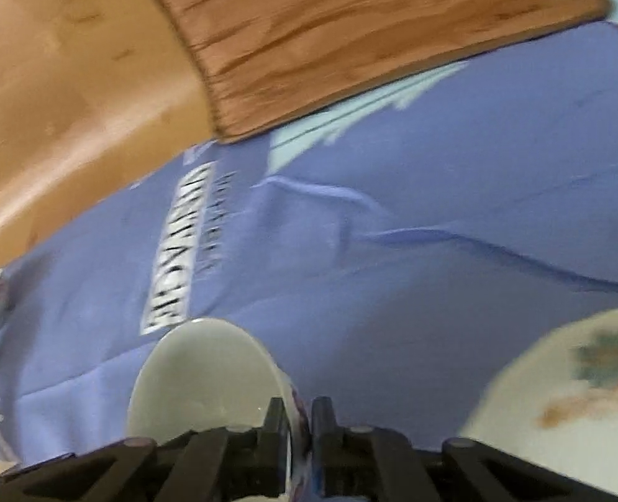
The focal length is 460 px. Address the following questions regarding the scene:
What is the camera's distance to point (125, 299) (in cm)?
32.2

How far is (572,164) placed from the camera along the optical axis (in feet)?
0.676

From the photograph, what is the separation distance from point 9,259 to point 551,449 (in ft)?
2.136

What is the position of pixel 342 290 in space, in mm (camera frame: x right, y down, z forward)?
(17, 19, 228)

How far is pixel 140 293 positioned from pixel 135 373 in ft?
0.233

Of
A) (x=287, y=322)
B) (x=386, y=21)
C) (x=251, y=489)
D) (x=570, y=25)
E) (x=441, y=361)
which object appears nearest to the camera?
(x=251, y=489)

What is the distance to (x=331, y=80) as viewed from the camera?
1.194 ft

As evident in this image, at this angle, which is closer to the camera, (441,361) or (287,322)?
(441,361)

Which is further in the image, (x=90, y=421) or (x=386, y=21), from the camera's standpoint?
(x=386, y=21)

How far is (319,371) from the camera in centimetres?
20.8

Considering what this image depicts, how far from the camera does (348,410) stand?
19.0cm

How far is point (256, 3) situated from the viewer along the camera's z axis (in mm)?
374

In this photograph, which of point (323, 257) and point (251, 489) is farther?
point (323, 257)

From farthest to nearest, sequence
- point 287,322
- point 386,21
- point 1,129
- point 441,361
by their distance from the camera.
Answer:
1. point 1,129
2. point 386,21
3. point 287,322
4. point 441,361

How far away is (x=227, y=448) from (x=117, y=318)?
0.846ft

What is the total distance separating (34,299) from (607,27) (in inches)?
21.77

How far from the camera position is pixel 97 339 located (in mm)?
310

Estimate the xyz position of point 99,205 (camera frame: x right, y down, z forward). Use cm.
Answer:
(-22.0, -5.2, 45.6)

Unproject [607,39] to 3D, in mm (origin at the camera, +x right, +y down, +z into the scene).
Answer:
(206, -153, 250)

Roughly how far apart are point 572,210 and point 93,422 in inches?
11.80

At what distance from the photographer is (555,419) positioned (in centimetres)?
13.1

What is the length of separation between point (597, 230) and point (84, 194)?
0.511 meters

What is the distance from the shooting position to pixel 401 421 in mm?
177
